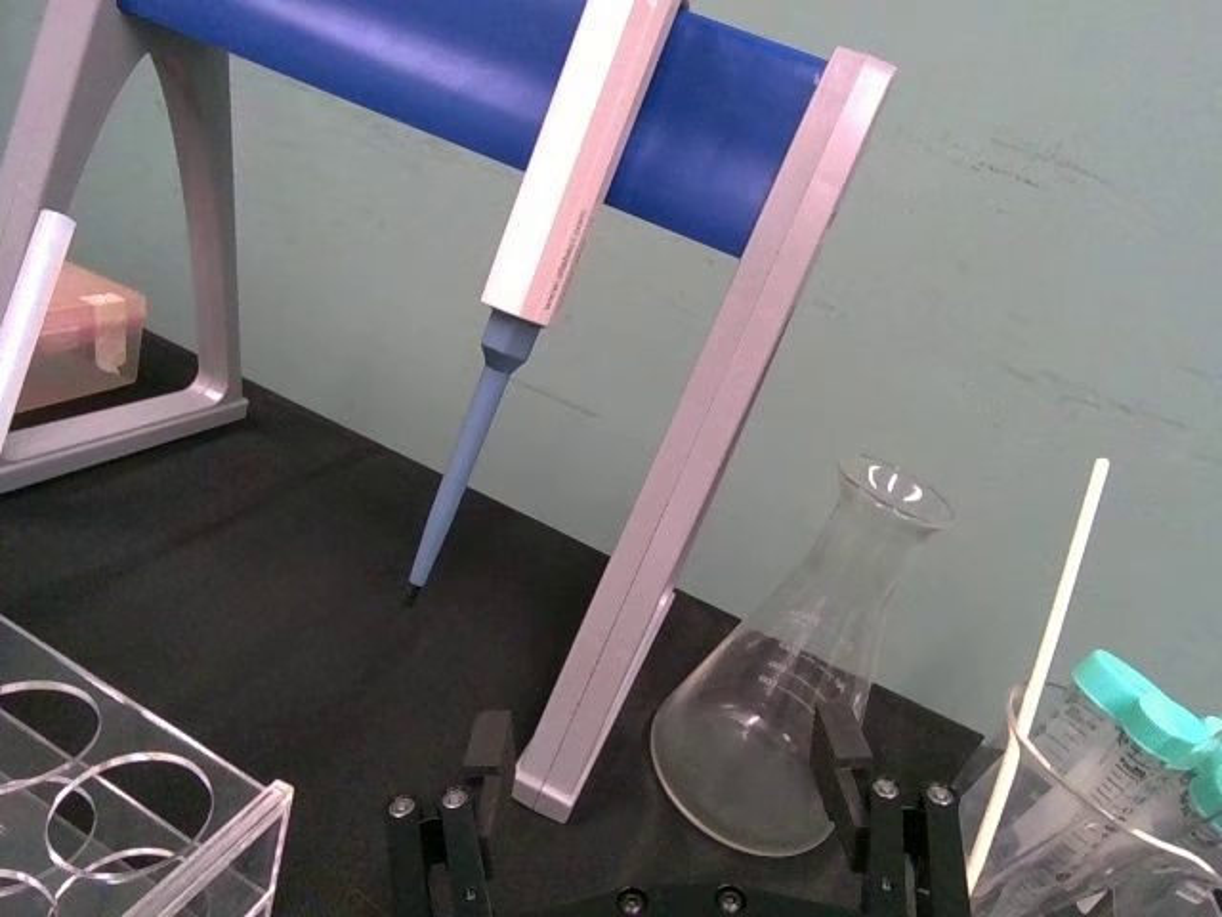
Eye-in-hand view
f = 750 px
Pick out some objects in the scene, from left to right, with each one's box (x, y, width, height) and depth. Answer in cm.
pipette stand: [0, 0, 246, 493]; 27.9 cm
pipette stand: [514, 50, 380, 771]; 25.9 cm
glass beaker: [651, 457, 302, 399]; 27.7 cm
glass beaker: [960, 650, 247, 221]; 25.3 cm
glass beaker: [972, 686, 246, 231]; 23.8 cm

